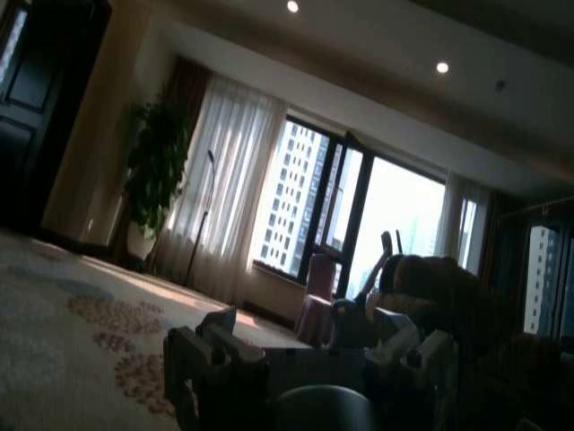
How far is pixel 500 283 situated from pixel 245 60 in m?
3.78

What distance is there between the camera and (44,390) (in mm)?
933

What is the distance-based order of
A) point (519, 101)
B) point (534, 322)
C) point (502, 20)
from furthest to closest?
1. point (534, 322)
2. point (519, 101)
3. point (502, 20)

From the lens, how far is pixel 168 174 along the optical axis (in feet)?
10.96

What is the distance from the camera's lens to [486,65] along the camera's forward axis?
8.328 feet

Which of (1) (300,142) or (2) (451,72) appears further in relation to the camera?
(1) (300,142)

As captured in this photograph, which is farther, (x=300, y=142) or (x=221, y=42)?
(x=300, y=142)

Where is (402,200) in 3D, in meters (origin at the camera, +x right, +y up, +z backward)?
(1.664, 0.193, -4.306)

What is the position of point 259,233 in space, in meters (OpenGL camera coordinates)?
(-0.435, -0.169, -4.168)

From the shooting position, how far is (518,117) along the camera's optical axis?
2.91 m

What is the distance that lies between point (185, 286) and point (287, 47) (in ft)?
8.47

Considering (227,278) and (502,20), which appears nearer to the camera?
(502,20)

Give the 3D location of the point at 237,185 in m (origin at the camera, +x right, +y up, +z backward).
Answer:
(-0.737, 0.341, -4.060)

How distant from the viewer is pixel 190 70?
4.08 meters

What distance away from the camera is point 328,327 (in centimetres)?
339.9

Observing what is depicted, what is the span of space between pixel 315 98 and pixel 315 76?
0.46 metres

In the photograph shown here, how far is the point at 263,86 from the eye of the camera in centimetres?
395.6

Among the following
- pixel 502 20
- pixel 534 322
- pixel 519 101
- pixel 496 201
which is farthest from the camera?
pixel 496 201

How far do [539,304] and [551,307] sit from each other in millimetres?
190

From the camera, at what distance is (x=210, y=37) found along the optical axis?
3.33 metres

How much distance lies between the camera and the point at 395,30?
260.0 cm

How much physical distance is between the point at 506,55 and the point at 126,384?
3.11 m

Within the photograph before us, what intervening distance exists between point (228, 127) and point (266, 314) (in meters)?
2.05
